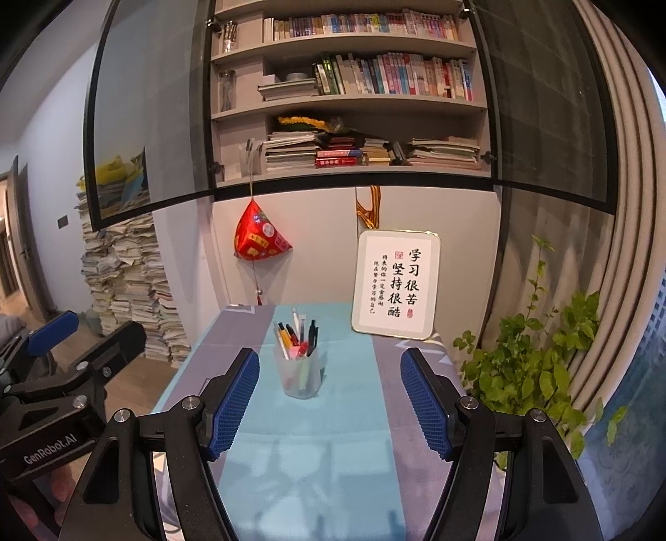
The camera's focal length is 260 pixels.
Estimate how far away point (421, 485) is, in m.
0.247
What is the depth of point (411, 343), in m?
0.537
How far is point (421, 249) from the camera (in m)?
0.545
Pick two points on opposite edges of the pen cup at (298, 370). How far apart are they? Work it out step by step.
True size ≈ 7.2 cm
Edge pixels: (278, 374), (320, 366)
Size in the image = sqrt((320 - 278)^2 + (374 - 366)^2) = 43 px
